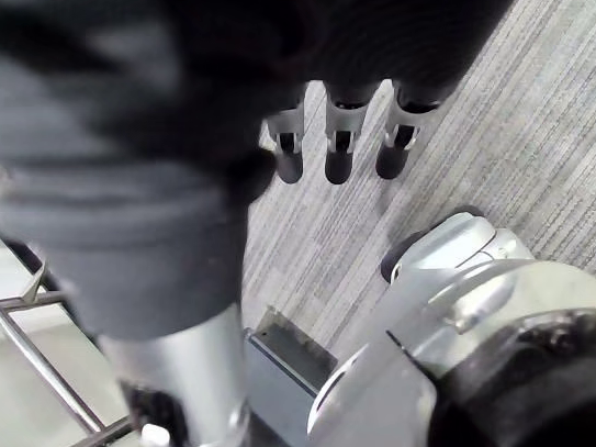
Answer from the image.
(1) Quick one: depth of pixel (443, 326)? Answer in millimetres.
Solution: ~126 millimetres
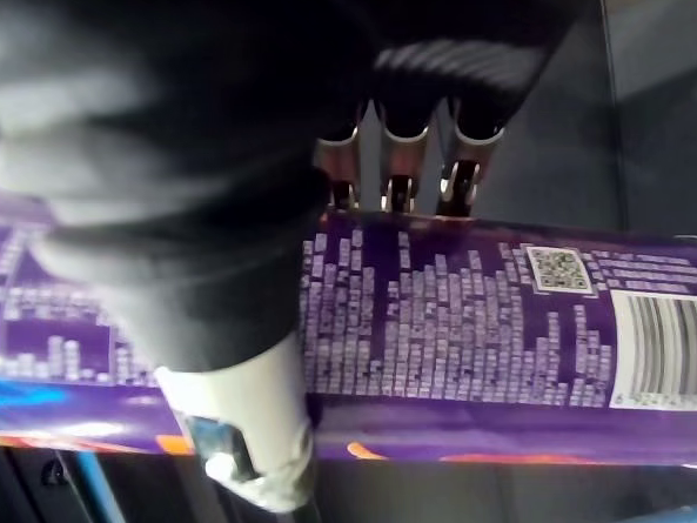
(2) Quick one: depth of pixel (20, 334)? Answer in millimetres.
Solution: ~82 millimetres
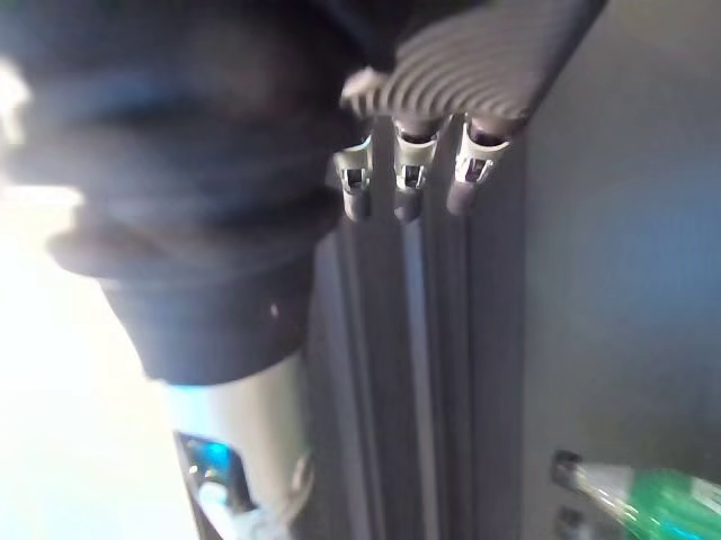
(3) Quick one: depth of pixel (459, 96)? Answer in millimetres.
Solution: ~74 millimetres
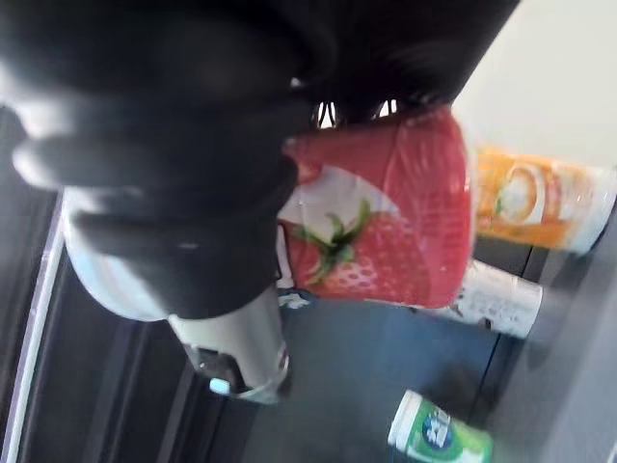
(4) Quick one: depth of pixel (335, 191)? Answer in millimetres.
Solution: ~86 millimetres
